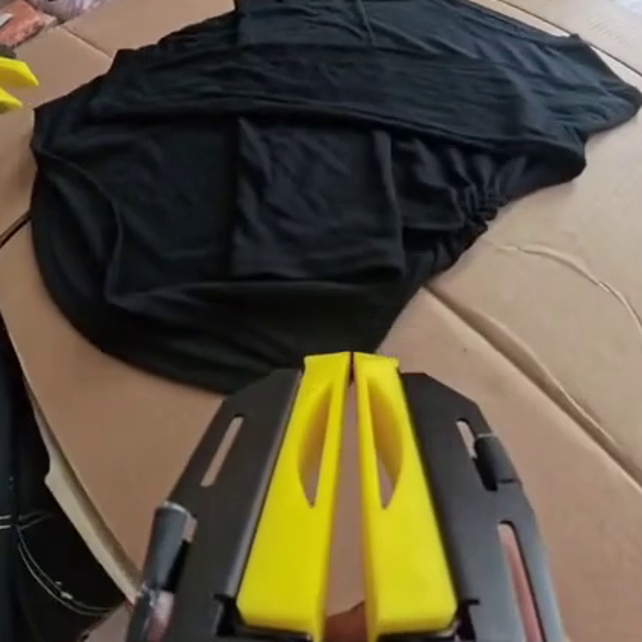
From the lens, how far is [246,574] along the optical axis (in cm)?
6.1

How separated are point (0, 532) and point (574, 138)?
0.642m

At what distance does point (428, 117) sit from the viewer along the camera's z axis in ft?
1.293

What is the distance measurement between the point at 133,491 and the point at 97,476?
0.109 feet

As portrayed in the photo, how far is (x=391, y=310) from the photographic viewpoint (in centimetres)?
29.1

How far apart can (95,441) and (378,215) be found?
0.275 meters

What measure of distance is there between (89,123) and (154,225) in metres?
0.223

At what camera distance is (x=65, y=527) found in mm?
303

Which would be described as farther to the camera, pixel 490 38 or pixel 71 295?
pixel 490 38

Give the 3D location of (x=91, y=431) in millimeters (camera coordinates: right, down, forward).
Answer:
(-176, 80, 290)

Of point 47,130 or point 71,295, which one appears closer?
point 71,295

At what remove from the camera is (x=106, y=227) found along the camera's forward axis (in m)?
0.369

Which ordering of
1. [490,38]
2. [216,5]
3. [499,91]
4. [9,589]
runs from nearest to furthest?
[9,589], [499,91], [490,38], [216,5]

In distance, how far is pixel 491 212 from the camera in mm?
323

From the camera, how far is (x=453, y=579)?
5.8 centimetres

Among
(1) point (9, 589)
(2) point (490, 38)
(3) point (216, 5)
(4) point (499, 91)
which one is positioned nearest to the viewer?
(1) point (9, 589)

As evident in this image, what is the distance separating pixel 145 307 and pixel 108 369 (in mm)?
58

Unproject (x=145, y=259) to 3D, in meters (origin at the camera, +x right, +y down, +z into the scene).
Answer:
(-0.149, -0.054, 0.346)

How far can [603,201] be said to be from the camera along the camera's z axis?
0.350 meters

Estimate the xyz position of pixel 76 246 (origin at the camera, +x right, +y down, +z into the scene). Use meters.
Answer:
(-0.232, -0.074, 0.367)

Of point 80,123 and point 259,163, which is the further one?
point 80,123

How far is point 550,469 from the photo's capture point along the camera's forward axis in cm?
24.5

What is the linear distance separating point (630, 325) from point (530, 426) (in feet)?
0.431
